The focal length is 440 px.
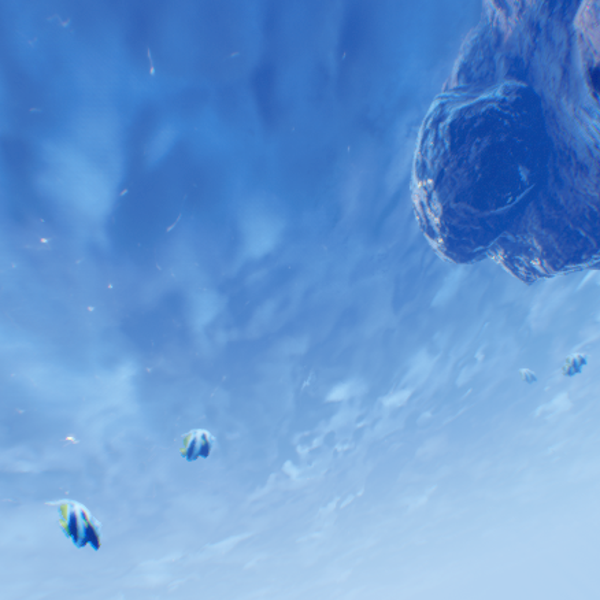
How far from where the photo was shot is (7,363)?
12.0 m

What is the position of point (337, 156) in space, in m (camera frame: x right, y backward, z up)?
(0.91, -10.20, 3.32)

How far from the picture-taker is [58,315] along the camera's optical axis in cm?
1133

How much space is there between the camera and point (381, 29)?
853 centimetres

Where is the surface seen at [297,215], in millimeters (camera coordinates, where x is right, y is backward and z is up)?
(-17, -11070, 2106)

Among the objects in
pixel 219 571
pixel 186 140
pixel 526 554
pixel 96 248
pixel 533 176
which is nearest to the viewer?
pixel 533 176

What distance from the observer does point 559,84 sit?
5.93 m

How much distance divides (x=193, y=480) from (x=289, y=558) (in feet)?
55.3

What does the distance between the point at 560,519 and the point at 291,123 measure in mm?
65160

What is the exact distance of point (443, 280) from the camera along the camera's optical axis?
14336mm

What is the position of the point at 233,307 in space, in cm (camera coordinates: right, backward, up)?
(-186, -1270, -23)

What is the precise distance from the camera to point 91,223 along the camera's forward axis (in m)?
9.85

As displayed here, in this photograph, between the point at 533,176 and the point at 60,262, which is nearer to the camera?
the point at 533,176

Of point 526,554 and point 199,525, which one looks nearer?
point 199,525

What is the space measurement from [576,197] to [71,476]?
17.9 m

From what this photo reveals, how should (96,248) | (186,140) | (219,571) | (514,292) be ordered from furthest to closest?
(219,571) > (514,292) > (96,248) > (186,140)

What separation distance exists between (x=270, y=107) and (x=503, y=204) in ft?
16.4

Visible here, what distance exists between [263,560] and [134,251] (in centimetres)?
2749

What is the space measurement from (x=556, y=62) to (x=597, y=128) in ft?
4.43

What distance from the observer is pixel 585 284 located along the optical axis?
16.9m

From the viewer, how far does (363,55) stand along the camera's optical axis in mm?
8789

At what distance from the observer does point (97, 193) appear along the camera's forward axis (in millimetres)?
9424

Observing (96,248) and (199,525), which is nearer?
(96,248)
